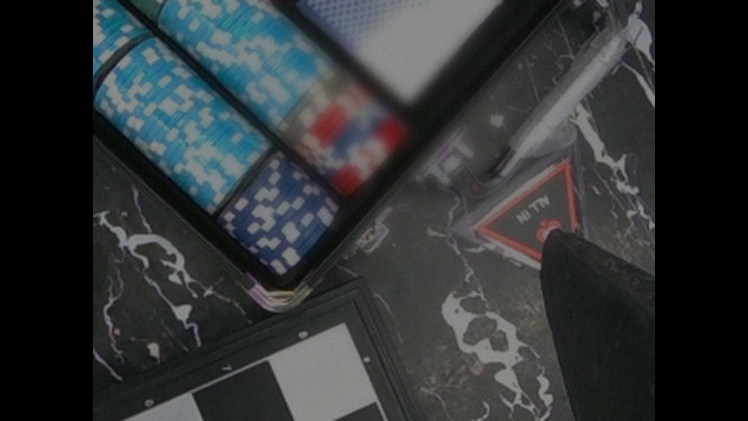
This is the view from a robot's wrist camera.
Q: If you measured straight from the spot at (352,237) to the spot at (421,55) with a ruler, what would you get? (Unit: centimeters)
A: 8.2 cm.
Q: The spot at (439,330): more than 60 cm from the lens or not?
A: No.
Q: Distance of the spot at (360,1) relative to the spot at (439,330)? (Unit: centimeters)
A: 15.2 cm.
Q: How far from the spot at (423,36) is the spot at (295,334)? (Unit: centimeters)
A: 13.8 cm.
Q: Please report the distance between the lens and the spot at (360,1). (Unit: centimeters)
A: 31.4 cm.
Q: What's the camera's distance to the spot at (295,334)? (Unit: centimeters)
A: 32.2 cm.
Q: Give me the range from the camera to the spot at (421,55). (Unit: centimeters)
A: 31.6 cm.
